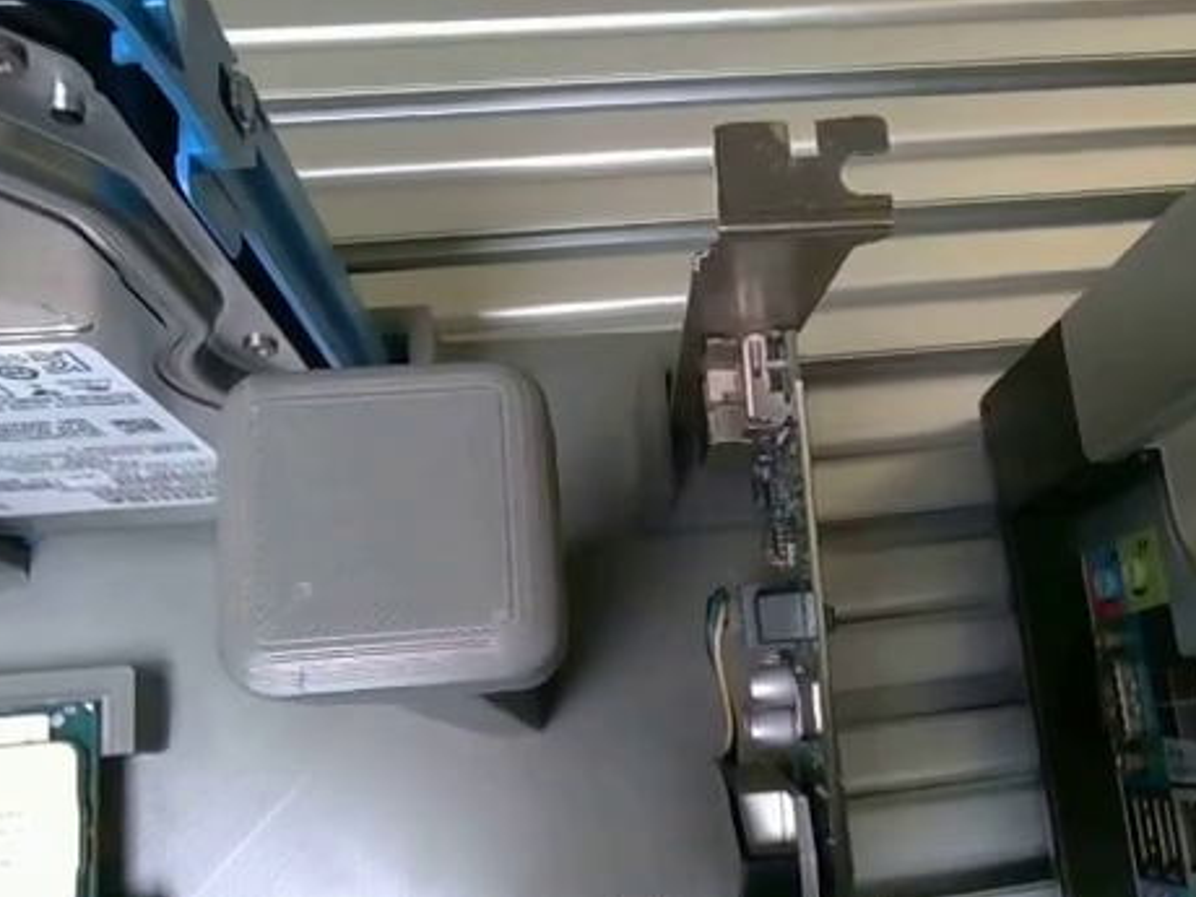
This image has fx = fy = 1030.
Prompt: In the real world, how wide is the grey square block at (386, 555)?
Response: About 0.028 meters.

